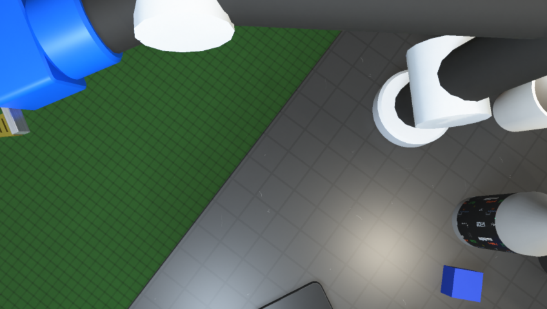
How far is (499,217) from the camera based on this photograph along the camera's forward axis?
0.481 metres

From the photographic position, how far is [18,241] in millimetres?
1303

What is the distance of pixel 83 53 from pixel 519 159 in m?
0.555

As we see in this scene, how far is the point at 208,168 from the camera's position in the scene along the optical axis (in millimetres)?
1344

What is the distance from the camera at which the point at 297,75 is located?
4.559ft

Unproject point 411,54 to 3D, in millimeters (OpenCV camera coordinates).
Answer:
(148, -107, 485)

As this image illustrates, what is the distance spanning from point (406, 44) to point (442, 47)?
18.0 centimetres

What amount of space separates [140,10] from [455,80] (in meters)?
0.293

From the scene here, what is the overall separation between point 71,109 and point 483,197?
3.910 ft

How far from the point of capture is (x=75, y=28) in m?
0.327

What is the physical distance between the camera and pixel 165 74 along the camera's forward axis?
4.526 ft

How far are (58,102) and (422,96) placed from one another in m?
1.199

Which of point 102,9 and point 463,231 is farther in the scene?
point 463,231

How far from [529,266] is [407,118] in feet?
0.847

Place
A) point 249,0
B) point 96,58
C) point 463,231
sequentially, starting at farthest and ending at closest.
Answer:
point 463,231, point 96,58, point 249,0

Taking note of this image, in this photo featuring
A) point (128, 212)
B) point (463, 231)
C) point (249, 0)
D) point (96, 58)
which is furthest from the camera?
point (128, 212)

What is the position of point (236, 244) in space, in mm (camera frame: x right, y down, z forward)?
(-48, 117, 589)

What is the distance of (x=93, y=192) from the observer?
4.353 ft

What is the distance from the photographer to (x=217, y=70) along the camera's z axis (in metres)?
1.385

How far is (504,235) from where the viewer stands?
1.558 ft

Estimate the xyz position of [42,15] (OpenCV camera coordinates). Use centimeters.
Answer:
(-16.5, -10.0, 32.5)

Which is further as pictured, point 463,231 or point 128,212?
point 128,212

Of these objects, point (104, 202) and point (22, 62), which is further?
point (104, 202)
